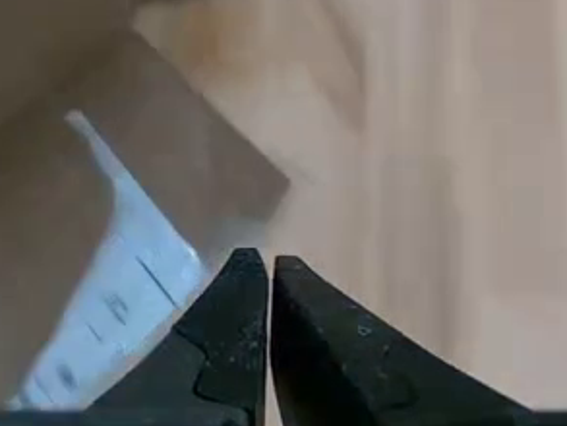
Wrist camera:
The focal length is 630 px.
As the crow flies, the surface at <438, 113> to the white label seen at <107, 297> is 17 centimeters.
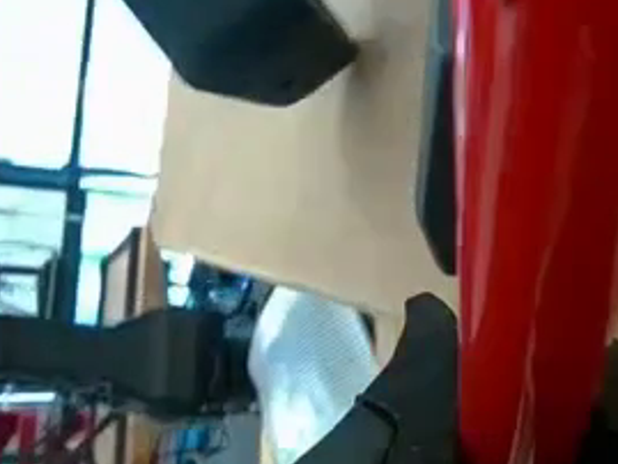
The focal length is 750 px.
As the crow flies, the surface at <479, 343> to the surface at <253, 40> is 10 centimeters.
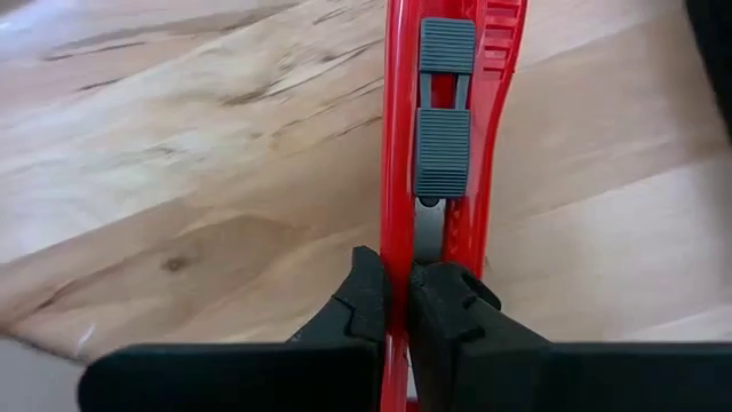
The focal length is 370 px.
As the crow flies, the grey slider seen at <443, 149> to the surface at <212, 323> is 10 centimeters.
